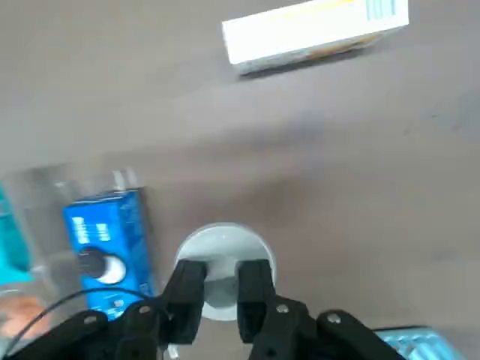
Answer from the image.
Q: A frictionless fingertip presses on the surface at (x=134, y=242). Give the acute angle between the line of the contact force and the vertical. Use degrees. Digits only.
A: 88
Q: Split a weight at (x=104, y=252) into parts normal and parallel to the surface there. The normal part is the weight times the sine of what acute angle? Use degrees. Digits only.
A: 88
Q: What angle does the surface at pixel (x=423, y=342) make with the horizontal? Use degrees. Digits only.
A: 86
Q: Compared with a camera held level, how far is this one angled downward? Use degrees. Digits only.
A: 77
